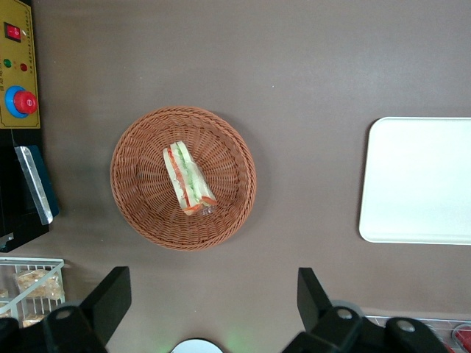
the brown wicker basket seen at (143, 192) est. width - 28.8 centimeters.
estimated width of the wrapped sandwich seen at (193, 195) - 5.7 centimeters.
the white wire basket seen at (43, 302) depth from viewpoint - 68.2 centimeters.
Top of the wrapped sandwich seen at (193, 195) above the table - 12.7 centimeters.
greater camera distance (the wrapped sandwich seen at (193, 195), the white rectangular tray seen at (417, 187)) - The white rectangular tray.
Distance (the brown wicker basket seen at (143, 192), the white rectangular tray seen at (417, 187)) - 58.0 centimeters.
